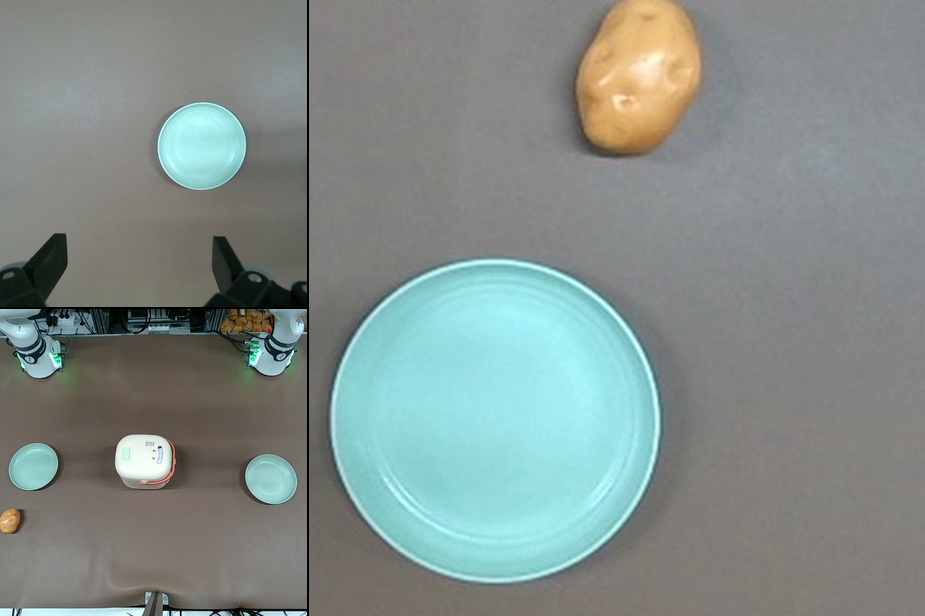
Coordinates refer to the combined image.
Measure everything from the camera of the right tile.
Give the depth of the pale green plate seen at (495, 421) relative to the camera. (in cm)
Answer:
60.7
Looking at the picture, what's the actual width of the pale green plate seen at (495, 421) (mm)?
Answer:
200
